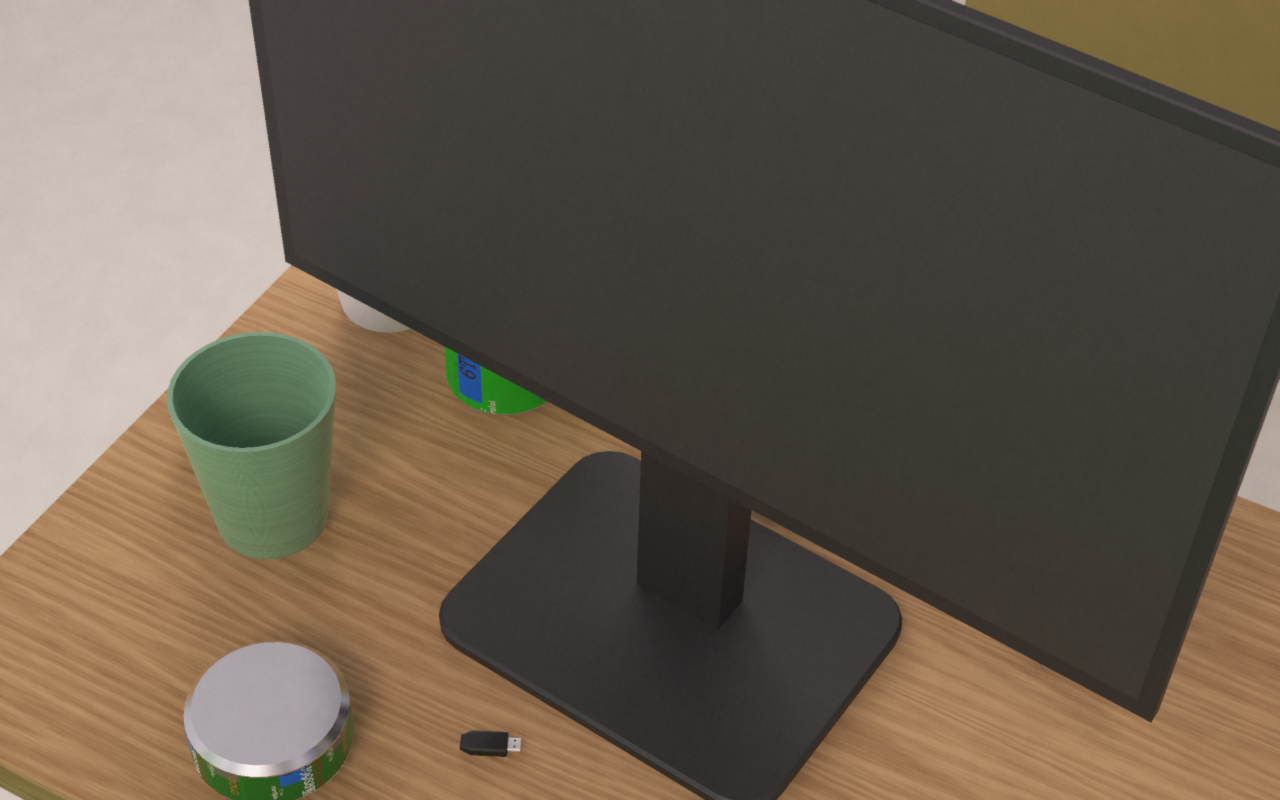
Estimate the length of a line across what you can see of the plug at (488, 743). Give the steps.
Physical size ≈ 3.2 cm
Edges: (460, 742), (520, 745)
Size in the image = sqrt((520 - 460)^2 + (745 - 742)^2) = 60 px
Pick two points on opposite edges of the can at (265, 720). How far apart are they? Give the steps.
Physical size ≈ 8.5 cm
Edges: (184, 720), (352, 720)
Size in the image = 352 - 184 = 168 px
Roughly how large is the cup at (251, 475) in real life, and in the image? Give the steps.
Physical size ≈ 12.8 cm
Edges: (251, 332), (251, 557)
Size in the image = 557 - 332 = 225 px
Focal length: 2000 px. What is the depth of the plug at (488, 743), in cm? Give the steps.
Depth = focal length * physical size / size in the image = 2000 * 3.2 / 60 = 106.7 cm
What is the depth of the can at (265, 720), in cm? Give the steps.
Depth = focal length * physical size / size in the image = 2000 * 8.5 / 168 = 101.2 cm
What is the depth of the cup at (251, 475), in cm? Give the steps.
Depth = focal length * physical size / size in the image = 2000 * 12.8 / 225 = 113.8 cm
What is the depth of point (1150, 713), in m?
0.914
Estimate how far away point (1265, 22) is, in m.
2.242
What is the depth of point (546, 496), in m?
1.167
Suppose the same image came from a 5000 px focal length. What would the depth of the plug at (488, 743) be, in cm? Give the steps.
Depth = focal length * physical size / size in the image = 5000 * 3.2 / 60 = 266.7 cm
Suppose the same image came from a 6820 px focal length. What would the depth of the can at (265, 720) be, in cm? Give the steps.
Depth = focal length * physical size / size in the image = 6820 * 8.5 / 168 = 345.1 cm
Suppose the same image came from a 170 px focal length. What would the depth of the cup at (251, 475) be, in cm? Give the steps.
Depth = focal length * physical size / size in the image = 170 * 12.8 / 225 = 9.7 cm
